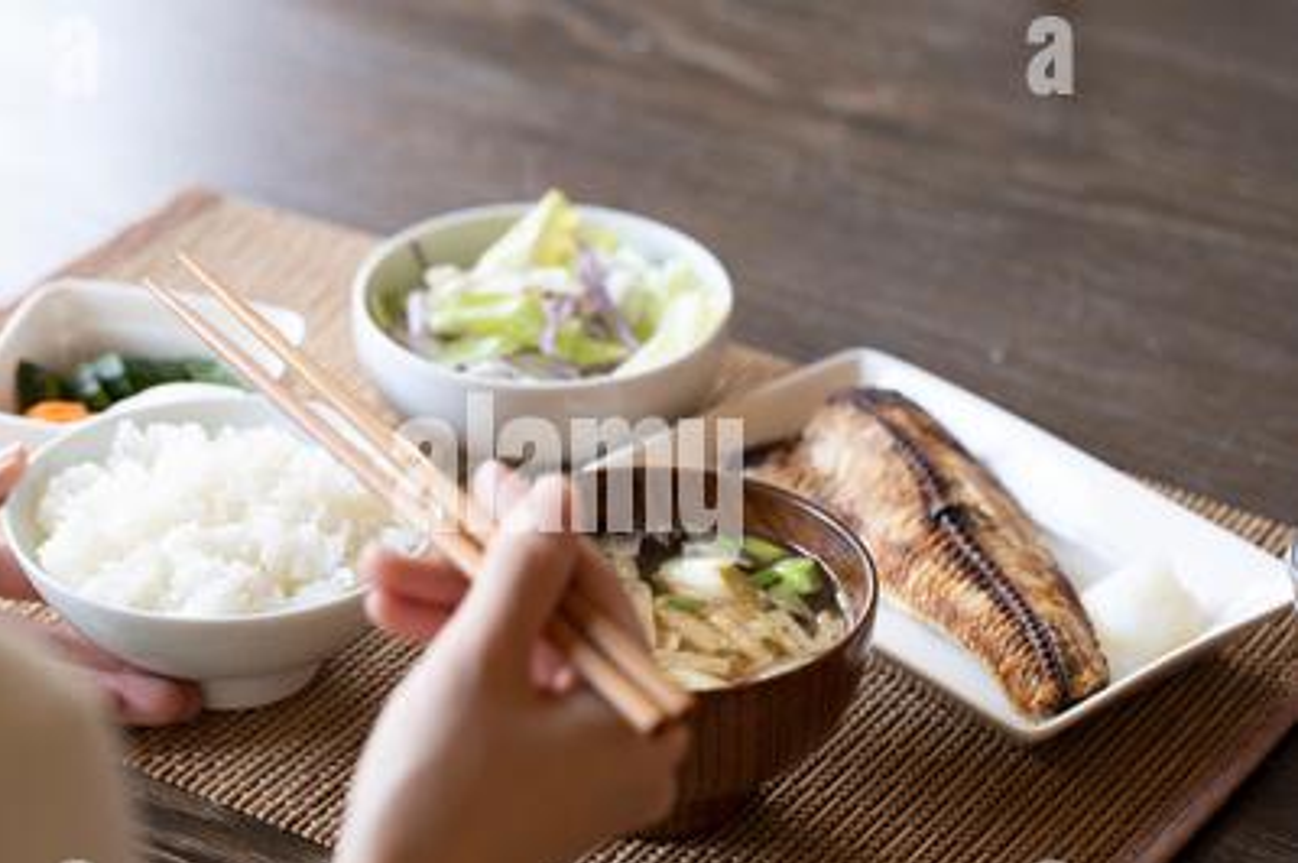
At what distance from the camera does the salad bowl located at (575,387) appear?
~126cm
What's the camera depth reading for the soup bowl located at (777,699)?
~107cm
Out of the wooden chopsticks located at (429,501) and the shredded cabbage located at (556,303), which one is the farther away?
the shredded cabbage
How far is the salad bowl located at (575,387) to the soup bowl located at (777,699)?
~23cm
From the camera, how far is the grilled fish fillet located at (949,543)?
~119cm
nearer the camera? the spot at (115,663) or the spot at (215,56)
the spot at (115,663)
